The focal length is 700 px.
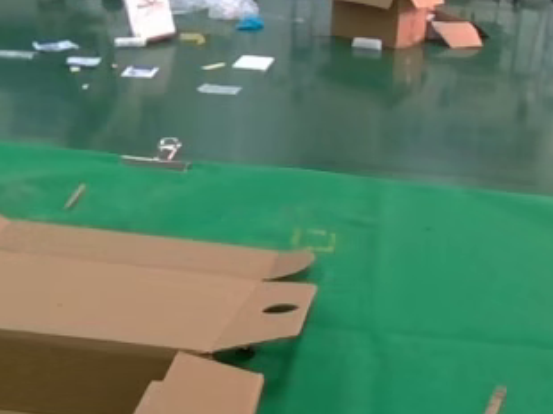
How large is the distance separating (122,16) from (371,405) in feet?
13.579

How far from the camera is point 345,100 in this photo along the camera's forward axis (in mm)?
3177

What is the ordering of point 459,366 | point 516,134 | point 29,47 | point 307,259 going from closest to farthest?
1. point 459,366
2. point 307,259
3. point 516,134
4. point 29,47

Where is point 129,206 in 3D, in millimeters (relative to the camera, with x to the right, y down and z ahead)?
(-139, -1, 681)

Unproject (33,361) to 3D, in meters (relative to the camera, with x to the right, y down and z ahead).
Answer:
(-0.139, 0.088, 0.417)

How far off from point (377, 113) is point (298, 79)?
525 millimetres

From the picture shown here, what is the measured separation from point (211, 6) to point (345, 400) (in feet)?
13.946

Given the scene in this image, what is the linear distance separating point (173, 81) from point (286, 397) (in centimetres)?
304.2

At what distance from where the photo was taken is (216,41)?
394.2 cm

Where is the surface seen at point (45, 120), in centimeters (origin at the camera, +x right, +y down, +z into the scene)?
(-92.8, -35.2, 290.2)

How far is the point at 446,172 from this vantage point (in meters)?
2.547

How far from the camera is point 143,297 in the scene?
0.495 meters

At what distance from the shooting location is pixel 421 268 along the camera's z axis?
0.581 meters

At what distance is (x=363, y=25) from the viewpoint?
398.7cm

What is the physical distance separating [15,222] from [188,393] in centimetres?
34.6

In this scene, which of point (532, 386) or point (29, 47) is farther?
point (29, 47)

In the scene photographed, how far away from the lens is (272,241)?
626 millimetres

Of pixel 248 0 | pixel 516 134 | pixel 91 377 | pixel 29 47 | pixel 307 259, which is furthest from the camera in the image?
pixel 248 0

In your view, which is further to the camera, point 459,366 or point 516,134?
point 516,134

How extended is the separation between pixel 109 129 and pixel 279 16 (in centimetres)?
194.0

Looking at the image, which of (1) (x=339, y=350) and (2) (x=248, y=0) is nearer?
(1) (x=339, y=350)

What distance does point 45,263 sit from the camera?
1.814ft

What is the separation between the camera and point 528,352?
1.591 feet
